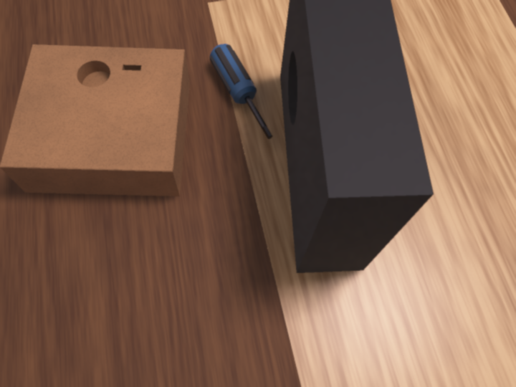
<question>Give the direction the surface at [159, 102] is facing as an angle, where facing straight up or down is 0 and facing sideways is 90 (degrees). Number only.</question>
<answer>0</answer>
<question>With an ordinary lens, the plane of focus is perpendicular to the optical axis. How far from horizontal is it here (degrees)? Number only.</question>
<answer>24</answer>
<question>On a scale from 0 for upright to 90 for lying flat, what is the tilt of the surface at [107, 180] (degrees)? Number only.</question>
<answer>0</answer>
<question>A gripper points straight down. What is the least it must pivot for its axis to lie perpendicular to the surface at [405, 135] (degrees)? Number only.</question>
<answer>0</answer>
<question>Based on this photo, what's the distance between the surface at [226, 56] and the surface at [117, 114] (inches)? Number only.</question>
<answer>4</answer>
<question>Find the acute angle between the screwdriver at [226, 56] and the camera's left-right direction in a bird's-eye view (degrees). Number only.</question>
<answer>63</answer>
